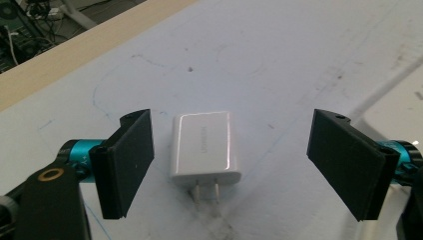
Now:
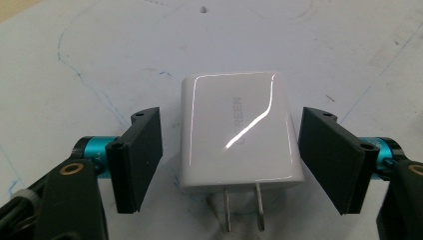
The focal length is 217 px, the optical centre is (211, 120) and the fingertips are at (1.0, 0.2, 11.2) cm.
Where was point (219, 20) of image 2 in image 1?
[201, 76]
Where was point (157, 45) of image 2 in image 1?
[158, 94]
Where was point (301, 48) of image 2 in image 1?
[254, 94]
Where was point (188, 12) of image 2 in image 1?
[179, 71]
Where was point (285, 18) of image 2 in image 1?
[245, 74]
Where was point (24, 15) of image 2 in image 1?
[70, 76]
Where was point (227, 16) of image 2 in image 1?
[206, 73]
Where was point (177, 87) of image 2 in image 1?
[170, 121]
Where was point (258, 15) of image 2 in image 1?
[227, 72]
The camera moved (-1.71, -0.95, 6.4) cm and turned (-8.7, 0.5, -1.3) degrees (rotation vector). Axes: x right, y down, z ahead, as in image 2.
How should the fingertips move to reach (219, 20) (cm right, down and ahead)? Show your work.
Match in image 1: (201, 76)
Lens distortion: small
Without the rotation = (201, 76) rotated by (8.7, -0.5, 1.3) degrees = (200, 40)
Disparity in y = 40 − 20 = 20 px
Pixels from centre = 40 − 120 = -80 px
Depth = (focal length × move down − pixels from centre × move ahead) / disparity = (217 × (-0.95) − (-80) × 6.4) / 20 = (-206.15 − (-512)) / 20 = 305.85 / 20 = 15.3 cm
Right of the camera = (x − centre x) × depth / focal length = (219 − 211) × 15.3 / 217 = 0.6 cm
Down from the camera = (y − centre y) × depth / focal length = (20 − 120) × 15.3 / 217 = -7.1 cm
Offset = (right, down, depth) − fingertips = (0.6, -7.1, 15.3) − (1.0, 0.2, 11.2) = (-0.4, -7.3, 4.1) cm
Would the fingertips close on that exact spot? no
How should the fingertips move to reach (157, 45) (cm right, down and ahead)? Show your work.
Match in image 1: (158, 94)
Lens distortion: small
Without the rotation = (158, 94) rotated by (8.7, -0.5, 1.3) degrees = (155, 58)
Disparity in y = 58 − 45 = 13 px
Pixels from centre = 58 − 120 = -62 px
Depth = (focal length × move down − pixels from centre × move ahead) / disparity = (217 × (-0.95) − (-62) × 6.4) / 13 = (-206.15 − (-396.8)) / 13 = 190.65 / 13 = 14.7 cm
Right of the camera = (x − centre x) × depth / focal length = (157 − 211) × 14.7 / 217 = -3.7 cm
Down from the camera = (y − centre y) × depth / focal length = (45 − 120) × 14.7 / 217 = -5.1 cm
Offset = (right, down, depth) − fingertips = (-3.7, -5.1, 14.7) − (1.0, 0.2, 11.2) = (-4.7, -5.3, 3.5) cm
Would the fingertips close on that exact spot? no
